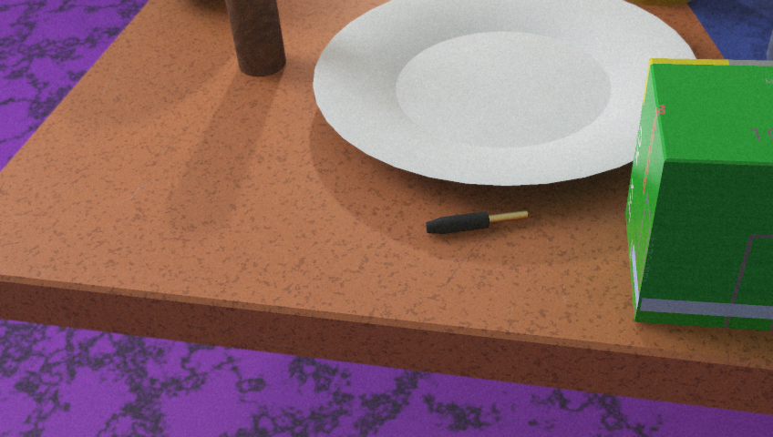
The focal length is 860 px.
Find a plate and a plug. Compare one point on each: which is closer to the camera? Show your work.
Plate: at (494, 86), depth ≈ 45.1 cm
Plug: at (471, 221), depth ≈ 36.9 cm
Depths: 36.9 < 45.1
Closer: plug
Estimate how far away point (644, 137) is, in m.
0.327
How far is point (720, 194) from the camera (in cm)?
28.2
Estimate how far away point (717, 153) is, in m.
0.277
